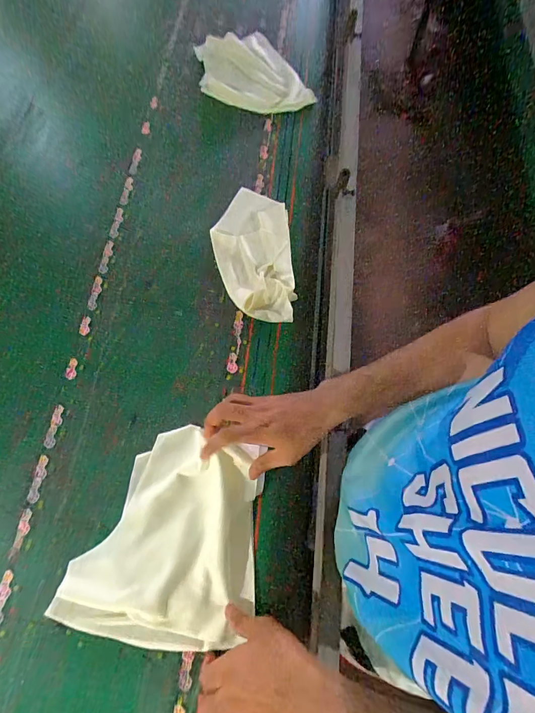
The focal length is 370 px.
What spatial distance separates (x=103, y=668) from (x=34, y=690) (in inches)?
3.27

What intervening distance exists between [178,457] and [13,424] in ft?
0.89

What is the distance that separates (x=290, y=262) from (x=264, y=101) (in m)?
0.47

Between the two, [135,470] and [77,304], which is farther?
[77,304]

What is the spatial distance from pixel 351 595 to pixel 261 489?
18.6 centimetres

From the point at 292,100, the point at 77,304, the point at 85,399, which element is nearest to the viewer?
the point at 85,399

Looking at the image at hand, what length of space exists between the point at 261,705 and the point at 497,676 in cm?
26.9

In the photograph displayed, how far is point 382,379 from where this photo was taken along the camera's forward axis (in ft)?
1.54

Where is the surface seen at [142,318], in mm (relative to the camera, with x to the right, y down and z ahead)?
(-215, -66, 643)

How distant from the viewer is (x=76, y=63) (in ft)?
2.28

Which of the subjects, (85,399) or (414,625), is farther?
(85,399)

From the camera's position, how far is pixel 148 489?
1.726 feet

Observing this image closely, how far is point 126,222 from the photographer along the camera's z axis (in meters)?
0.72

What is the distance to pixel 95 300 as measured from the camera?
654mm

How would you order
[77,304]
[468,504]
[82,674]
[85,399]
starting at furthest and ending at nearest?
[77,304] → [85,399] → [82,674] → [468,504]

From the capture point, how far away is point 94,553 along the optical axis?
1.646 ft

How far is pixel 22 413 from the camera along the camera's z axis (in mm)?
581

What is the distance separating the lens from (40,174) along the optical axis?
78.3 cm

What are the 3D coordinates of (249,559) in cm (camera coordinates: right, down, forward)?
(-2.5, 27.2, 50.2)

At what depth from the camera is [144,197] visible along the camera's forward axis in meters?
0.74

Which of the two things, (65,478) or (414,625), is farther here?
(65,478)

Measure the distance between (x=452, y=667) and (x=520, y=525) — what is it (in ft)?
0.36

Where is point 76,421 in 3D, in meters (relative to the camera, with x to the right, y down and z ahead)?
(-0.293, 0.099, 0.573)
